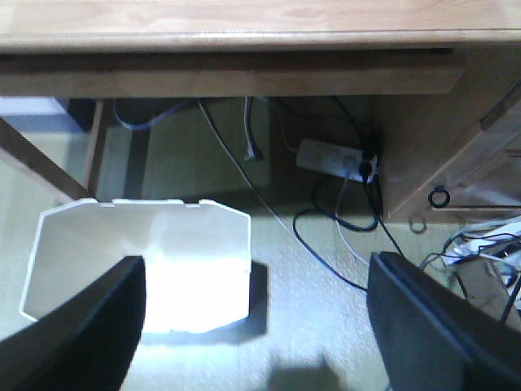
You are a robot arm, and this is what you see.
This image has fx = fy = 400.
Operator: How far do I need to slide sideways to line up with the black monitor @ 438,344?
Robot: 3.4 centimeters to the right
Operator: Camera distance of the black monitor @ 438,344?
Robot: about 8.0 centimeters
